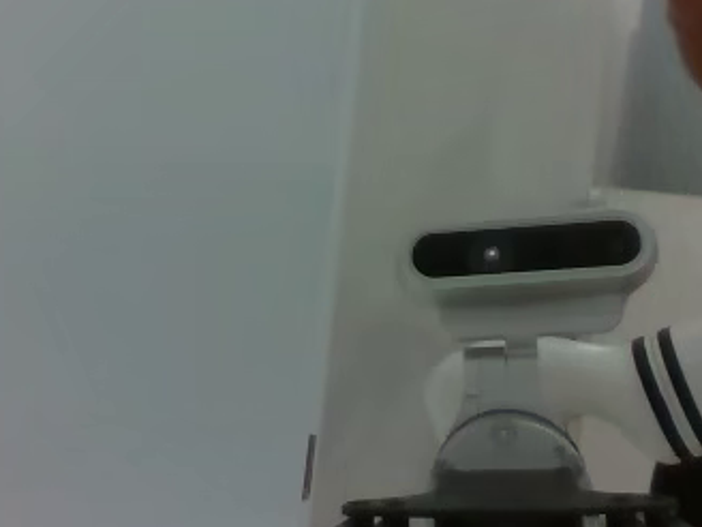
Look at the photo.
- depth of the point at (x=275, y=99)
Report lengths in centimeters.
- Somewhere near 79.5 cm.
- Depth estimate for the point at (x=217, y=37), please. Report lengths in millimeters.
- Somewhere near 793 mm.
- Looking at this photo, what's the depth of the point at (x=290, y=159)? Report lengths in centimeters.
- It's 79.7 cm away.
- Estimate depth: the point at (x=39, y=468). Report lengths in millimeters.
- 810 mm or so.
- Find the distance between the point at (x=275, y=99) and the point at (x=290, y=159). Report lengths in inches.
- Roughly 1.5 in.
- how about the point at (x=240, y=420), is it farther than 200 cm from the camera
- no
